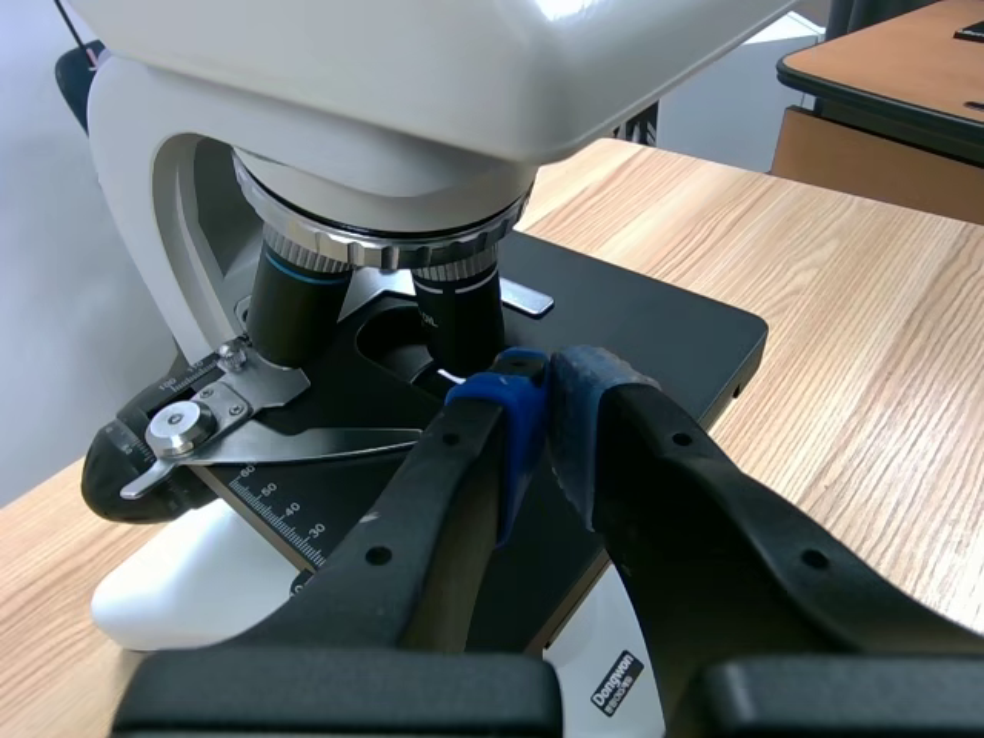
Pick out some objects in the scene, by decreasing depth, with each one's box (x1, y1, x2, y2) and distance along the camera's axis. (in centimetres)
- brown wooden desk: [772, 0, 984, 224]; 80.7 cm
- brown wooden desk: [0, 141, 984, 738]; 39.3 cm
- white microscope: [71, 0, 795, 735]; 12.2 cm

